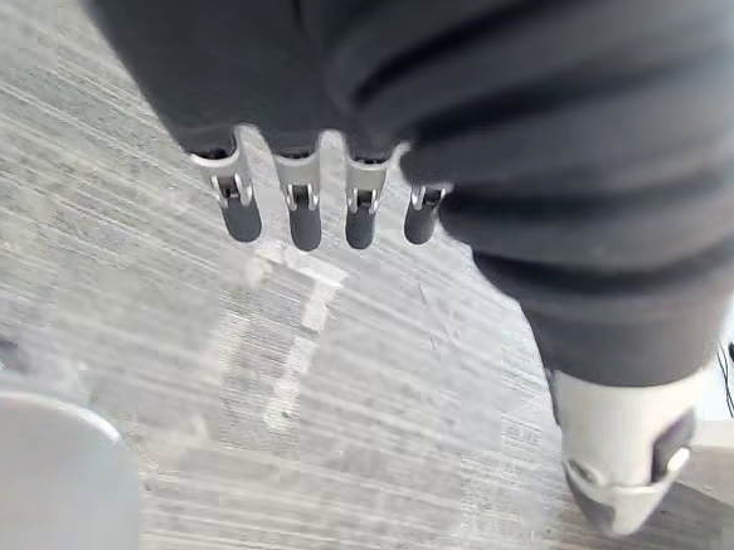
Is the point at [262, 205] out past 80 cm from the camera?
nope

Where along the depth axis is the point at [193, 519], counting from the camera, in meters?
0.506 m

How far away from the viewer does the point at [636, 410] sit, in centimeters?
8.1 cm

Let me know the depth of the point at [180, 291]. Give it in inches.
21.7 in

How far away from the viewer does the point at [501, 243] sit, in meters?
0.062 m

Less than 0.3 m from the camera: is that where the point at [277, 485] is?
nope

